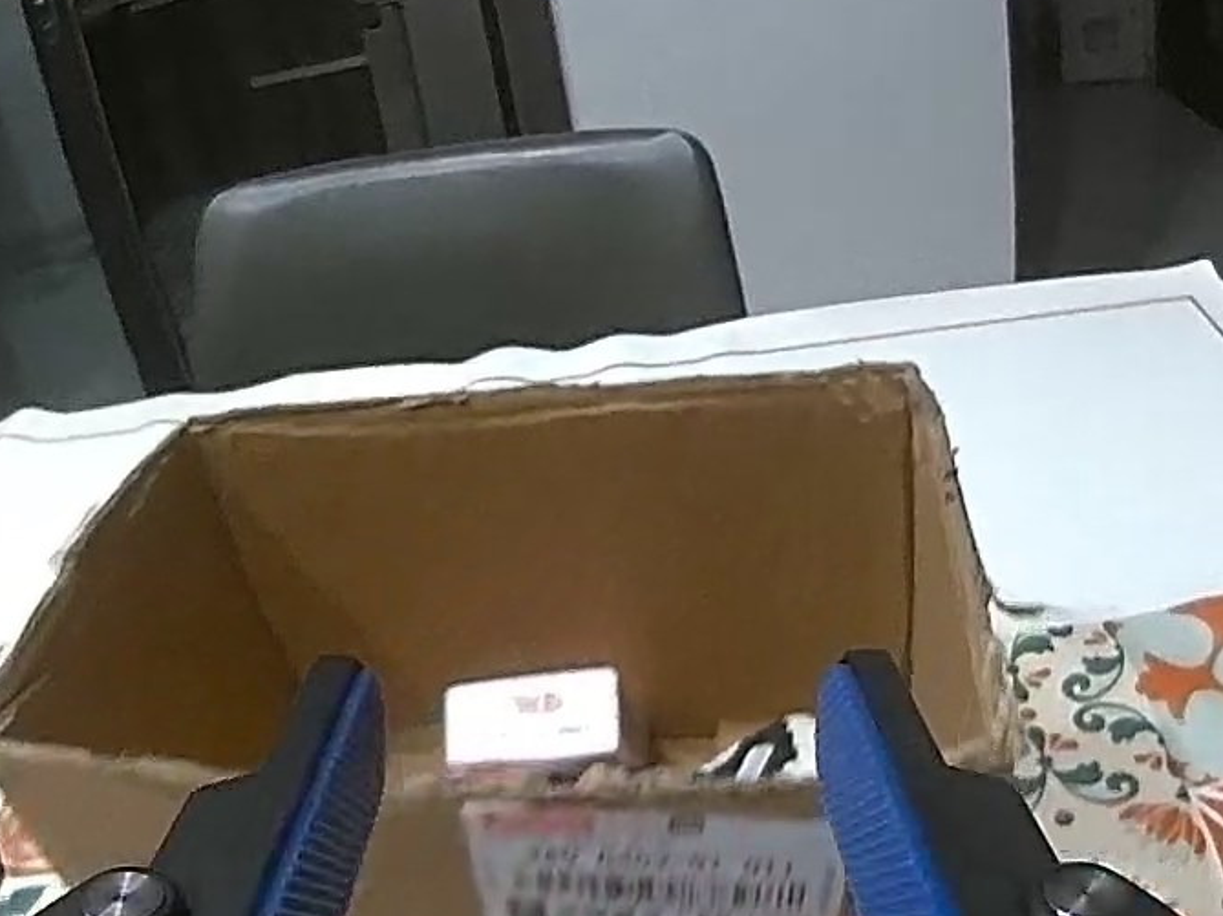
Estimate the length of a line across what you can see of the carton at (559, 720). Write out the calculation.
True span ~ 5.4 cm
Opposite edges: (443, 734), (626, 712)
Apparent span = sqrt((626 - 443)**2 + (734 - 712)**2) = 184 px
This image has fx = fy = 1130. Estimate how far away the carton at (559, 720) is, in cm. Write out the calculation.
Distance from the camera = focal length * true span / apparent span = 1130 * 5.4 / 184 = 33.2 cm
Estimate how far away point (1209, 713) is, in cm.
34.9
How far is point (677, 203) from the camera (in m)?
0.68
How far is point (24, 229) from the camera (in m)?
1.69
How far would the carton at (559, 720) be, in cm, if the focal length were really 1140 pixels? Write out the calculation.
Distance from the camera = focal length * true span / apparent span = 1140 * 5.4 / 184 = 33.5 cm
